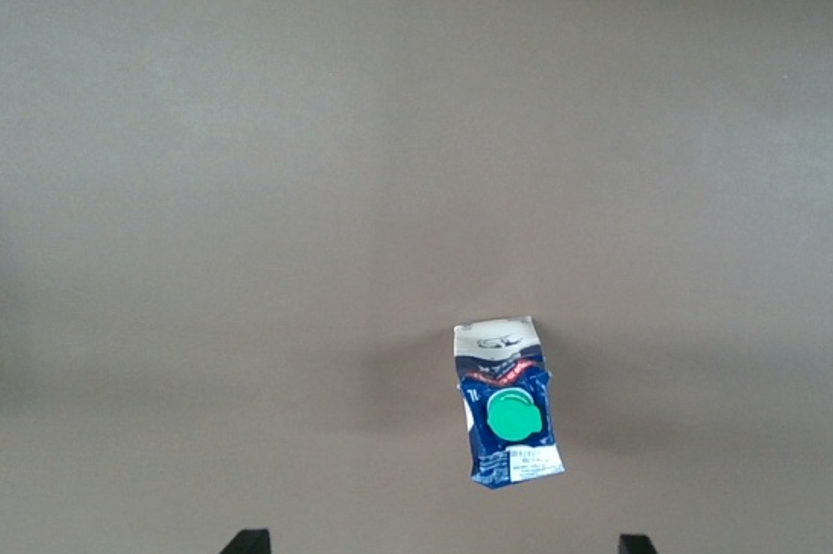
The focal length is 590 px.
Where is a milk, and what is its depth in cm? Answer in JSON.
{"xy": [507, 404], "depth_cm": 38.1}
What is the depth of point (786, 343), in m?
0.577
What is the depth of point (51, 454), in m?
0.585
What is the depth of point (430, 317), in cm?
56.4
